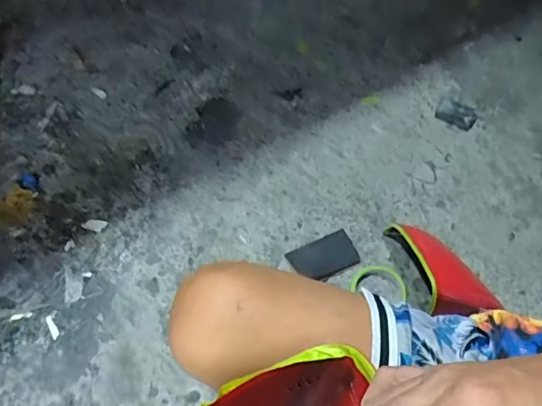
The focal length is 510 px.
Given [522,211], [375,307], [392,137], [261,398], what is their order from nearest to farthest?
1. [261,398]
2. [375,307]
3. [522,211]
4. [392,137]

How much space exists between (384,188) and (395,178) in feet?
0.095

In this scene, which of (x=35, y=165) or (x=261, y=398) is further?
(x=35, y=165)

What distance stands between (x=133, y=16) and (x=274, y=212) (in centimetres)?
58.8

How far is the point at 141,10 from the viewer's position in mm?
1166

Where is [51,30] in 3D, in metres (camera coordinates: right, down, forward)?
(-0.473, -0.374, 1.106)

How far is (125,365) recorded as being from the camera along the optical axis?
0.806 m

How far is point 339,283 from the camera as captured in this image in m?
0.871

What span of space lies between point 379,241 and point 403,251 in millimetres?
46

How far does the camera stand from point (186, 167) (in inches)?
37.81

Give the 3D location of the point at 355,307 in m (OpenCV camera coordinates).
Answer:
(0.073, 0.091, 0.443)

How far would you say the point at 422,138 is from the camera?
1.009 meters

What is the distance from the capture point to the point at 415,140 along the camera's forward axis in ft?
3.312

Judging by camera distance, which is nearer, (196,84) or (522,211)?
(522,211)

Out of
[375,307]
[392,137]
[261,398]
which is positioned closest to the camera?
[261,398]

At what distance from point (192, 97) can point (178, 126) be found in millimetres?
81

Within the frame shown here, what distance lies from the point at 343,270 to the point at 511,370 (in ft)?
2.033

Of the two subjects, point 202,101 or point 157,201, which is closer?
point 157,201

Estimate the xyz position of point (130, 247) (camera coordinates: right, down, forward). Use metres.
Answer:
(-0.245, 0.078, 0.893)

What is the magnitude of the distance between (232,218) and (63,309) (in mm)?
318

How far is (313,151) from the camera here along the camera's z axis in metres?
0.981

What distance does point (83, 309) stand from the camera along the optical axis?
0.838 m

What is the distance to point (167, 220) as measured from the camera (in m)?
0.919
